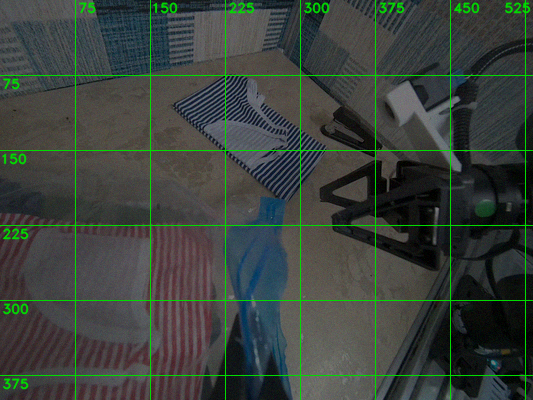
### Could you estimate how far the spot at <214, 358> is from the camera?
about 0.247 m

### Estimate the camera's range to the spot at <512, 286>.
about 0.348 m

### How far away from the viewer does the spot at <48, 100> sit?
about 0.374 m

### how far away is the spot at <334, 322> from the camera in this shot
about 0.346 m

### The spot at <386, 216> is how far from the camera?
about 0.225 m

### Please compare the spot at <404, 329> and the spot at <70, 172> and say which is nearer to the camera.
the spot at <70, 172>

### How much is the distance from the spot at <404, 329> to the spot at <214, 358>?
about 0.305 m

